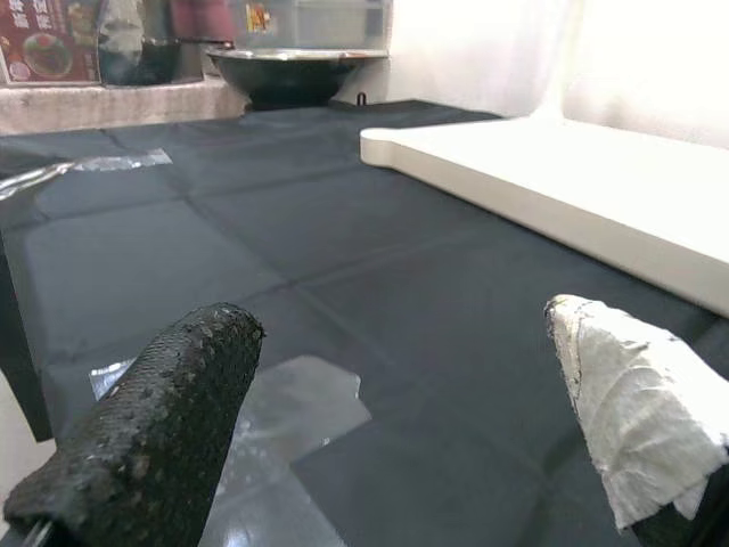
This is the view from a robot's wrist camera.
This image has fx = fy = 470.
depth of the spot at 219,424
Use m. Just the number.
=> 0.077
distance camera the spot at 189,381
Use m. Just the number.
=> 0.071
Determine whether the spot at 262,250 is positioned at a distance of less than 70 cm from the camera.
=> Yes.
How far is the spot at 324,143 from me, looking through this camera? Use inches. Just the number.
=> 24.4
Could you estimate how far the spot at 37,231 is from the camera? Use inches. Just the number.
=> 14.1
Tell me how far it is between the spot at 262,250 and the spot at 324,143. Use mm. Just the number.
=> 310
